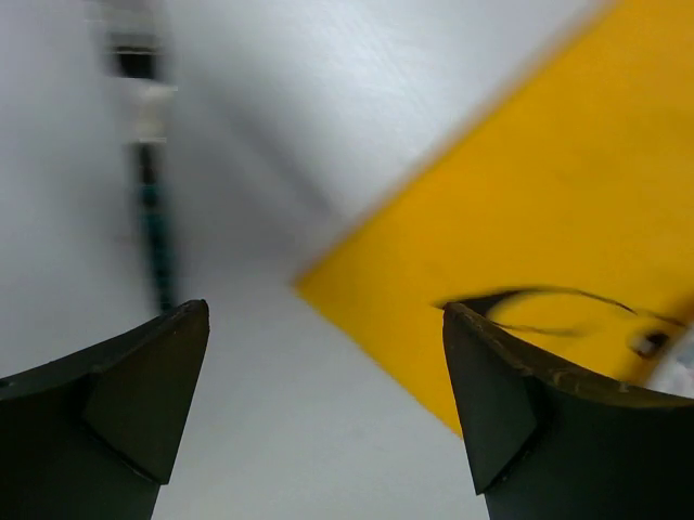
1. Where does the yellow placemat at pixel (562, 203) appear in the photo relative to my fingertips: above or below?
above
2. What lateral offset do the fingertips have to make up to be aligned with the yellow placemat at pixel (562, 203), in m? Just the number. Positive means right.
+0.132
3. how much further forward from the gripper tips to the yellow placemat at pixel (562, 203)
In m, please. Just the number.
0.099
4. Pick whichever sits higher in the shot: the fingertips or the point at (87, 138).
the point at (87, 138)
